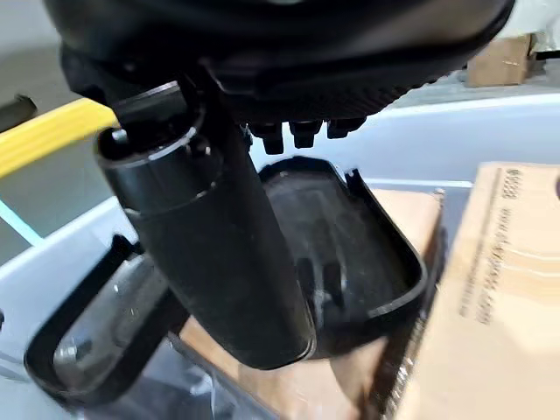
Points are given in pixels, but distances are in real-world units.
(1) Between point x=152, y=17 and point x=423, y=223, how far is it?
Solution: 0.273 meters
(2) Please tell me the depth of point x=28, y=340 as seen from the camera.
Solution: 0.274 meters
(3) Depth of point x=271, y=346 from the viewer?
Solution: 0.075 meters
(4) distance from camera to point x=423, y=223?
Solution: 0.258 meters
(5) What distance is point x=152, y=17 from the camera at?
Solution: 0.040 meters
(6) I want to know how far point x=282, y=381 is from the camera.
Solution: 0.163 meters
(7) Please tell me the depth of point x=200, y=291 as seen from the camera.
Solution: 0.063 meters
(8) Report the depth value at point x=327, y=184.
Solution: 0.272 meters
